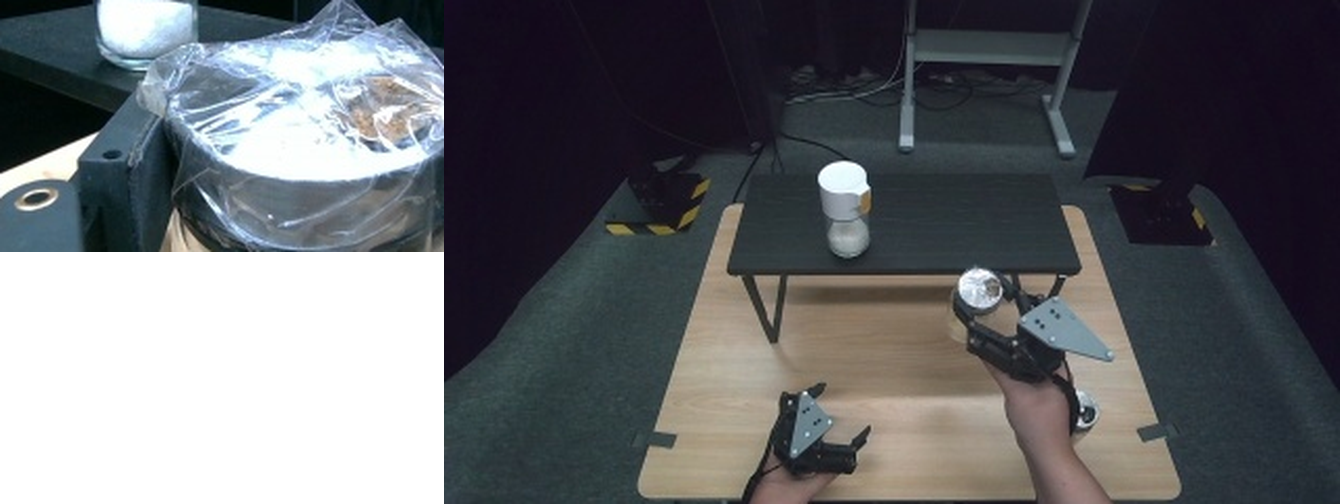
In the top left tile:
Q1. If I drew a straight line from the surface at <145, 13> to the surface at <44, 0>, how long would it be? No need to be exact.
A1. Around 114 cm

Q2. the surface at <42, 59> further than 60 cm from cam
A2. No

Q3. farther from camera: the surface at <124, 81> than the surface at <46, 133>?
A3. No

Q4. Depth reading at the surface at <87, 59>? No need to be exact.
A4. Around 28 cm

